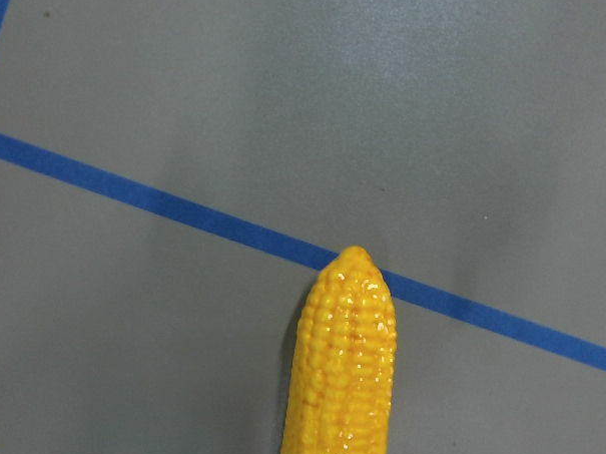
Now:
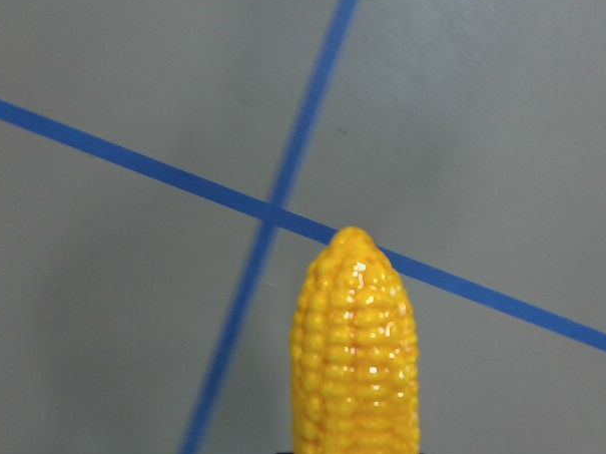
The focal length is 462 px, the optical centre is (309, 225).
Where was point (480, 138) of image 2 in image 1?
[229, 19]
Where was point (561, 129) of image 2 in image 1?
[340, 4]
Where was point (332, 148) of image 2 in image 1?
[25, 37]
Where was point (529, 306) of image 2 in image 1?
[309, 246]
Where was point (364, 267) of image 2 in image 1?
moved
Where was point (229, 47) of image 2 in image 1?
out of view
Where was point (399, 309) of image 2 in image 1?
moved
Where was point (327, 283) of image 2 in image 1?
moved
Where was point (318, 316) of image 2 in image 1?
moved
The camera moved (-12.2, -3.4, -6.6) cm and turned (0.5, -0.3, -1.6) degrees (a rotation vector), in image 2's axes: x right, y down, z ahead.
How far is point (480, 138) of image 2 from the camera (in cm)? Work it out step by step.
In image 1: (229, 19)
Lens distortion: small
With the camera's turn undone = (229, 19) rotated by (-0.5, 0.3, 1.6) degrees = (237, 22)
Disparity in x = 237 − 480 = -243 px
Pixels from centre = 237 − 309 = -72 px
Depth = (focal length × move right − pixels from centre × move ahead) ÷ disparity = (462 × (-12.2) − (-72) × (-6.6)) ÷ (-243) = (-5636.4 − 475.2) ÷ (-243) = -6111.6 ÷ (-243) = 25.2 cm
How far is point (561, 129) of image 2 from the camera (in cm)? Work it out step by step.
In image 1: (340, 4)
Lens distortion: small
With the camera's turn undone = (340, 4) rotated by (-0.5, 0.3, 1.6) degrees = (348, 10)
Disparity in x = 348 − 561 = -213 px
Pixels from centre = 348 − 309 = 39 px
Depth = (focal length × move right − pixels from centre × move ahead) ÷ disparity = (462 × (-12.2) − 39 × (-6.6)) ÷ (-213) = (-5636.4 − (-257.4)) ÷ (-213) = -5379 ÷ (-213) = 25.3 cm
